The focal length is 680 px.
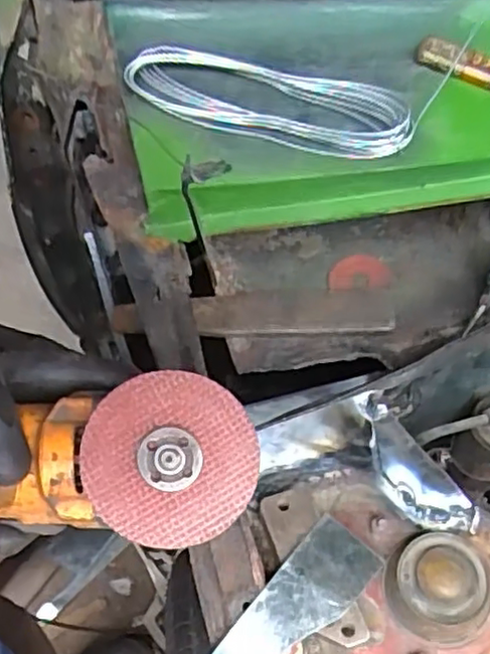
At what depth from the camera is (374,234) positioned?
0.671m

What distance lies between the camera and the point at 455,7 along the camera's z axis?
0.561m

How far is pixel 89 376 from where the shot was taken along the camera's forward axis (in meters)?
0.376

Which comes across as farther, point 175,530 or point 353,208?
point 353,208

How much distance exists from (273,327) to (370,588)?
0.253 meters

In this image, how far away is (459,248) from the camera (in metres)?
0.637

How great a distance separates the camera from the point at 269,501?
0.458m

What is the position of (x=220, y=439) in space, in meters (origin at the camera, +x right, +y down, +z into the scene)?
(-0.011, 0.053, 0.309)

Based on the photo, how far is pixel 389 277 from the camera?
0.638 metres

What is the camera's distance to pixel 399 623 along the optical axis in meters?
0.420

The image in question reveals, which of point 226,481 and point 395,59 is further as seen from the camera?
point 395,59

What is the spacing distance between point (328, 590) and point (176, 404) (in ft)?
0.614

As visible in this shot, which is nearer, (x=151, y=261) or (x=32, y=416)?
(x=32, y=416)

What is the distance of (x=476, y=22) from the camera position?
0.553m

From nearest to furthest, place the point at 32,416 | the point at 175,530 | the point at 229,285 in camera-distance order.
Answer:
the point at 175,530 < the point at 32,416 < the point at 229,285

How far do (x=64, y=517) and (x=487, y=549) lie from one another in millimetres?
297

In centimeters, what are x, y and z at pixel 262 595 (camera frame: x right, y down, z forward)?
(1.0, 17.0, 40.8)

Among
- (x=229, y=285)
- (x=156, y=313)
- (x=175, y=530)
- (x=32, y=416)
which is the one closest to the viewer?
(x=175, y=530)

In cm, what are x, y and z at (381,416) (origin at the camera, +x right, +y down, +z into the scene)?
(11.1, 7.3, 53.7)

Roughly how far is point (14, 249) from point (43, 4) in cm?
134.1

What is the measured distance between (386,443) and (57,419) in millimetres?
284

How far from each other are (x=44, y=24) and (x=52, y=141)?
11.5cm

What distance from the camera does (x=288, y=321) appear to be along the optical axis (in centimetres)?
60.3
